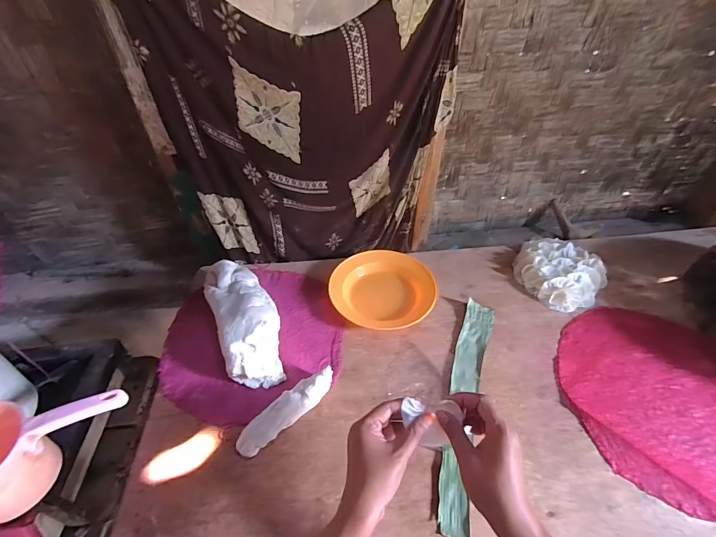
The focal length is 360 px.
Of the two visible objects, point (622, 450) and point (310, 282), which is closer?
point (622, 450)

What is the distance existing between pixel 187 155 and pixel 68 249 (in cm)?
61.6

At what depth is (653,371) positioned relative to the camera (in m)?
0.630

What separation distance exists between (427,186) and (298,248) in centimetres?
34.6

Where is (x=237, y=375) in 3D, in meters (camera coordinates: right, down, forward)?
(-0.194, 0.173, 0.575)

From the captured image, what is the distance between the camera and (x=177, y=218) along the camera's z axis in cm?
83.9

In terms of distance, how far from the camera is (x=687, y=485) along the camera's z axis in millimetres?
502

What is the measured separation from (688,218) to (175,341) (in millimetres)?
1425

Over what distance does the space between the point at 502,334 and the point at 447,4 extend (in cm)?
58.7

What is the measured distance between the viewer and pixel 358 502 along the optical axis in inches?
13.78

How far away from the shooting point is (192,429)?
565 mm

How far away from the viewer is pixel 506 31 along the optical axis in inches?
28.47

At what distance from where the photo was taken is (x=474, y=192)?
99.6 centimetres

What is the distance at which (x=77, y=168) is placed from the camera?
84.2 cm

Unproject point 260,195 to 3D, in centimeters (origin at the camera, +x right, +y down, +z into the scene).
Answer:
(-20.3, -15.1, 73.9)

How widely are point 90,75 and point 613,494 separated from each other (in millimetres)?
1135

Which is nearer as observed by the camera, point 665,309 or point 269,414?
point 269,414

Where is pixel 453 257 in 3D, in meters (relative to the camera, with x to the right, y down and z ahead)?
(0.235, -0.028, 0.872)

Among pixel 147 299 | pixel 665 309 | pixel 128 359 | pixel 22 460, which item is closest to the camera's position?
pixel 22 460

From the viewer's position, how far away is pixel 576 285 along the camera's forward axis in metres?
0.746

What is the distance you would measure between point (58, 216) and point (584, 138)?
4.519ft

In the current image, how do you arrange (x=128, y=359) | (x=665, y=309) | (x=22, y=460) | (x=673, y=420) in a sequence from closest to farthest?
1. (x=22, y=460)
2. (x=673, y=420)
3. (x=665, y=309)
4. (x=128, y=359)

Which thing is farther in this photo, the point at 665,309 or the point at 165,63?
the point at 665,309
